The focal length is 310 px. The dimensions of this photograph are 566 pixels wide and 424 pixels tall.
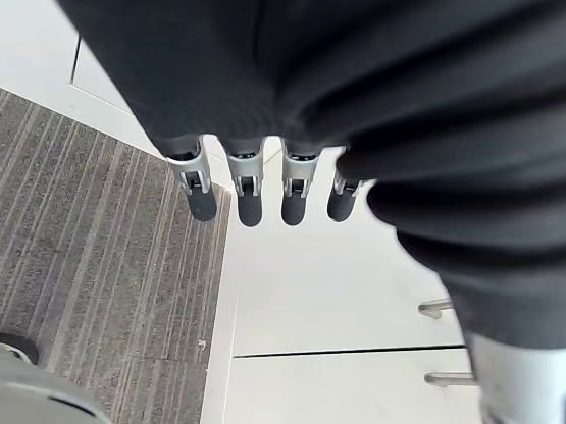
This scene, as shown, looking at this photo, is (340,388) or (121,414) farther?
(121,414)

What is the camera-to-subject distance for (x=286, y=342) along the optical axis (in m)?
0.50

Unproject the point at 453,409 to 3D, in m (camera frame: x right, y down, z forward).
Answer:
(0.160, 0.186, 0.284)

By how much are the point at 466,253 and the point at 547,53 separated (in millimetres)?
40

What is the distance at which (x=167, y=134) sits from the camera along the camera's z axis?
0.311 ft

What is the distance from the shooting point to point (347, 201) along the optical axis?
161mm

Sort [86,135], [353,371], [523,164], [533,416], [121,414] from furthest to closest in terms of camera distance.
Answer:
1. [86,135]
2. [121,414]
3. [353,371]
4. [533,416]
5. [523,164]

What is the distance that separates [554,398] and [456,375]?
0.792ft

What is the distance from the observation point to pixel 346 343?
1.332 ft

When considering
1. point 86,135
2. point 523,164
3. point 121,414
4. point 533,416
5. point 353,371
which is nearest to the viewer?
point 523,164

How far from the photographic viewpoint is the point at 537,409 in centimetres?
8.6

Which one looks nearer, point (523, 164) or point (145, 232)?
point (523, 164)

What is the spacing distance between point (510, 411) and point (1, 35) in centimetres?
73.2

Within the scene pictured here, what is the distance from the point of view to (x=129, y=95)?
7.8cm

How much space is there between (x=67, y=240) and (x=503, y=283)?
0.66 meters

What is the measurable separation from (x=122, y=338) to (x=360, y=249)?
0.46m

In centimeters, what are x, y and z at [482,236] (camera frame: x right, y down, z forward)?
(4.1, 0.5, 6.3)

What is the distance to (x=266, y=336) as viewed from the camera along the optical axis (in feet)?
1.79

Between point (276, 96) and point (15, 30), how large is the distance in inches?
24.96

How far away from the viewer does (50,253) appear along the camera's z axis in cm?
53.8

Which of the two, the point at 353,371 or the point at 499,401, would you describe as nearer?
the point at 499,401

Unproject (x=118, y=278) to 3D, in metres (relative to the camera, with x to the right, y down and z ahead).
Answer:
(-0.315, 0.128, 0.592)

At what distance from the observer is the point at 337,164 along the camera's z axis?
0.09m
